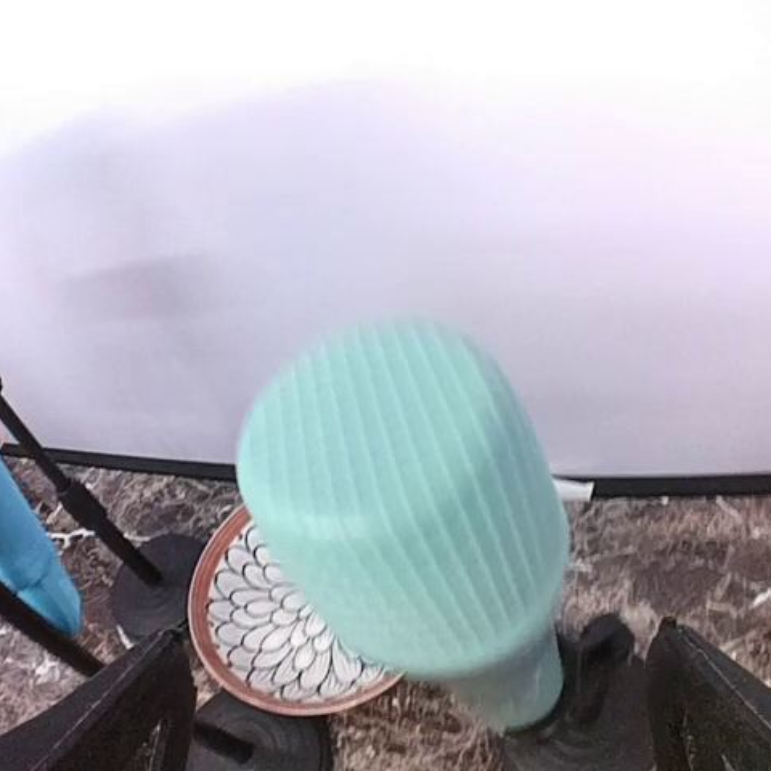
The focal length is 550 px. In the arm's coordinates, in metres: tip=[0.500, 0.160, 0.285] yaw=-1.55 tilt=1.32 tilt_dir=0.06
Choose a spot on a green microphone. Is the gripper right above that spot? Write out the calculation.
Green microphone: at (395, 482)
Where the gripper would land: (420, 666)
Gap right in the picture ≈ 0.007 m, after correcting for the viewing angle (in raw pixels, the point is left of the landing spot)
Gap up in the picture ≈ 0.000 m
Picture right, in the arm's axes = (cos(yaw), sin(yaw)) = (cos(-1.55), sin(-1.55)) = (0.021, -1.000)
Picture up, in the arm's axes = (-sin(yaw), cos(yaw)) = (1.000, 0.021)
Move = gap right × picture right + gap up × picture up = 0.007 × (0.021, -1.000) + 0.000 × (1.000, 0.021) = (0.000, -0.007) m
New position = tip + move = (0.500, 0.160) + (0.000, -0.007) = (0.500, 0.153) m
Length of the move = √(0.000² + (-0.007)²) = 0.007 m
Lined up (within 0.02 m)? 0.007 < 0.02, so yes
